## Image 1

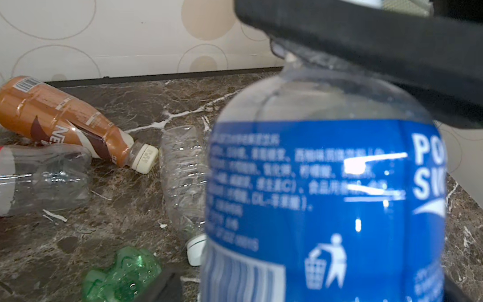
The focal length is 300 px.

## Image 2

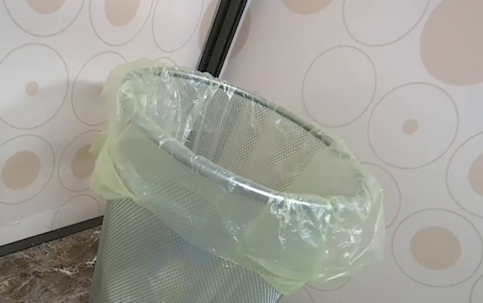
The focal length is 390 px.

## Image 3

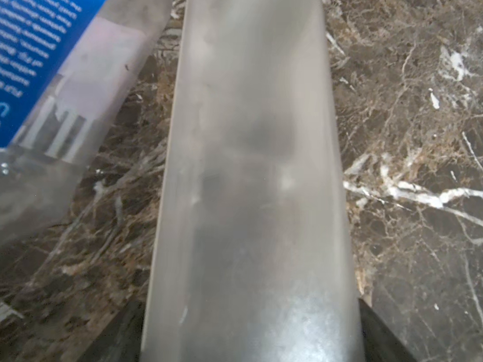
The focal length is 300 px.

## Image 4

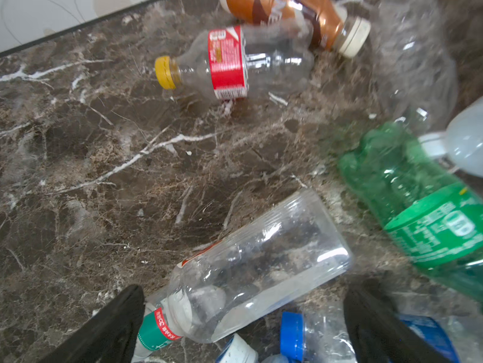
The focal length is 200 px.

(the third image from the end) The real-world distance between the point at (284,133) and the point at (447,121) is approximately 21.0 centimeters.
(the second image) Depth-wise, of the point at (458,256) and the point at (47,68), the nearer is the point at (47,68).
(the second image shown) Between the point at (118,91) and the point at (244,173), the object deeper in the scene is the point at (244,173).
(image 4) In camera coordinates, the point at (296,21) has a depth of 21.1 centimeters.
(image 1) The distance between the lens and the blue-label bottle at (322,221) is 5.7 centimeters.
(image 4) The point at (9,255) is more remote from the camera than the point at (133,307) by 15.3 centimeters.
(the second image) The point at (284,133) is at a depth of 51.8 centimeters.
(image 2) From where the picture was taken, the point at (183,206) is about 30.9 centimeters away.
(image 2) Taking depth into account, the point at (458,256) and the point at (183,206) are 42.8 centimeters apart.
